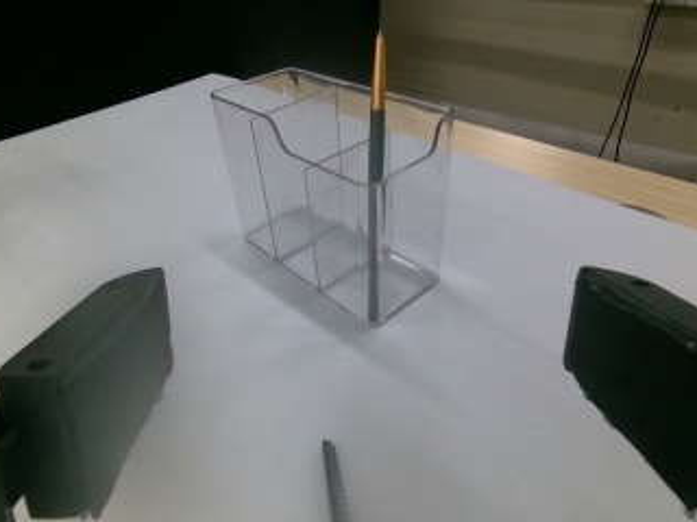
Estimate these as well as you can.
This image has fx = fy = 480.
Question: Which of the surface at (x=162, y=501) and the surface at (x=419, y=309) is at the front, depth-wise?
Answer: the surface at (x=162, y=501)

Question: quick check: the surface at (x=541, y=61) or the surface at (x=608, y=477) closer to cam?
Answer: the surface at (x=608, y=477)

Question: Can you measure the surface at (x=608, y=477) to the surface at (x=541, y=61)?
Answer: 1443 millimeters

